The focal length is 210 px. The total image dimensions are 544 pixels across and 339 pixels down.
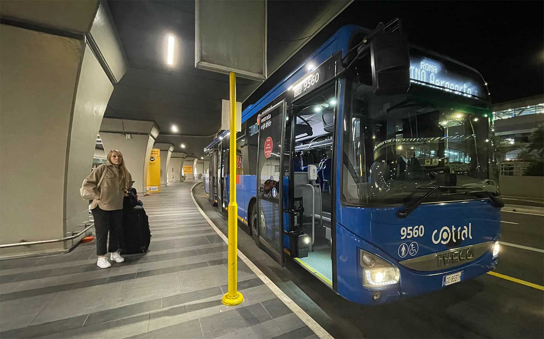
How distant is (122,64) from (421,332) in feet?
28.3

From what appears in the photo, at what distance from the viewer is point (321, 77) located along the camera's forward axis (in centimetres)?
260

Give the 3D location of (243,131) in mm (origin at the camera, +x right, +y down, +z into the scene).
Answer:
(-824, -1072, 5992)

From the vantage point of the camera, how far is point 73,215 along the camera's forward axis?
15.5 feet

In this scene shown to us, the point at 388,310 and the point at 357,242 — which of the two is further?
the point at 388,310

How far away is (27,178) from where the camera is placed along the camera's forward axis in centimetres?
407

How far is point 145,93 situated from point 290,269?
952cm

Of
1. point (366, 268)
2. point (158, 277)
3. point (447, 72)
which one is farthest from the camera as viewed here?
point (158, 277)

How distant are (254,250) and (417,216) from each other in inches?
141

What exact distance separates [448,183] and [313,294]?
89.8 inches

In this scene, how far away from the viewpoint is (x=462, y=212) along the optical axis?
235 cm

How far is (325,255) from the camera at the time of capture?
140 inches

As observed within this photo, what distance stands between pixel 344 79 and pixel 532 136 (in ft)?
74.3

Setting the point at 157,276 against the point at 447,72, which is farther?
the point at 157,276

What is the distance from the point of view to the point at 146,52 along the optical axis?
242 inches

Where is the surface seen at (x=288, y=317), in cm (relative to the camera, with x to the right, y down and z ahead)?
(19, 169, 241)

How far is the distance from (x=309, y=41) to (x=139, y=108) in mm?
10055

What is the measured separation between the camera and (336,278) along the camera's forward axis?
7.50 feet

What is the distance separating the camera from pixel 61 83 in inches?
161

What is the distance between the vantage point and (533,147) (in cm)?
1543

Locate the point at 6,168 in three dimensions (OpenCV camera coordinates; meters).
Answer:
(-4.97, -0.02, 3.94)

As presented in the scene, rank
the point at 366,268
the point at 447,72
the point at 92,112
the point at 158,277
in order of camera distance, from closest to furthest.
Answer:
the point at 366,268 → the point at 447,72 → the point at 158,277 → the point at 92,112

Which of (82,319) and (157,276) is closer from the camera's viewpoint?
(82,319)
